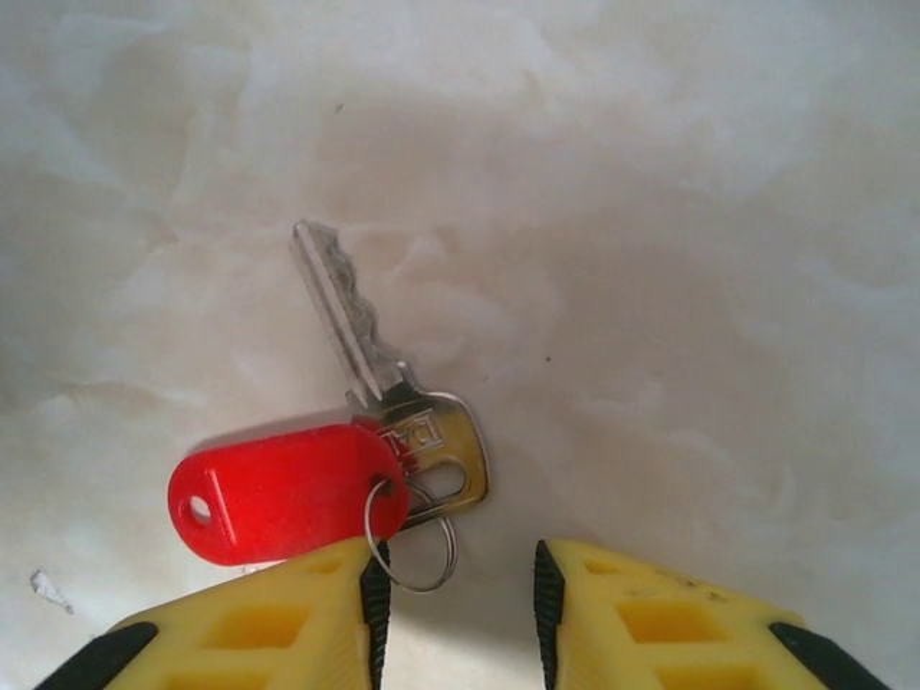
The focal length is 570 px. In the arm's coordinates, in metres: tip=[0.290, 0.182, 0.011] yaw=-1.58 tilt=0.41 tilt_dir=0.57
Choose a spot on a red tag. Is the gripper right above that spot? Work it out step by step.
Red tag: pixel (281, 492)
Where the gripper would land: (468, 556)
Offset right in the image ≈ -0.032 m
Offset up in the image ≈ 0.011 m
Image right, in the arm's axes = (cos(yaw), sin(yaw)) = (cos(-1.58), sin(-1.58)) = (-0.009, -1.000)
Image up, in the arm's axes = (-sin(yaw), cos(yaw)) = (1.000, -0.009)
Move = offset right × image right + offset up × image up = -0.032 × (-0.009, -1.000) + 0.011 × (1.000, -0.009) = (0.011, 0.032) m
Target = tip + move = (0.290, 0.182) + (0.011, 0.032) = (0.301, 0.214) m
Distance to move = √(0.011² + 0.032²) = 0.034 m
Lined up (within 0.02 m)? 0.034 ≥ 0.02, so no
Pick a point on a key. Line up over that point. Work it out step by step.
Key: pixel (381, 374)
Where the gripper would land: (468, 556)
Offset right in the image ≈ -0.014 m
Offset up in the image ≈ 0.032 m
Image right, in the arm's axes = (cos(yaw), sin(yaw)) = (cos(-1.58), sin(-1.58)) = (-0.009, -1.000)
Image up, in the arm's axes = (-sin(yaw), cos(yaw)) = (1.000, -0.009)
Move = offset right × image right + offset up × image up = -0.014 × (-0.009, -1.000) + 0.032 × (1.000, -0.009) = (0.032, 0.014) m
Target = tip + move = (0.290, 0.182) + (0.032, 0.014) = (0.322, 0.196) m
Distance to move = √(0.032² + 0.014²) = 0.035 m
Lined up before the move (within 0.02 m)? 0.035 ≥ 0.02, so no
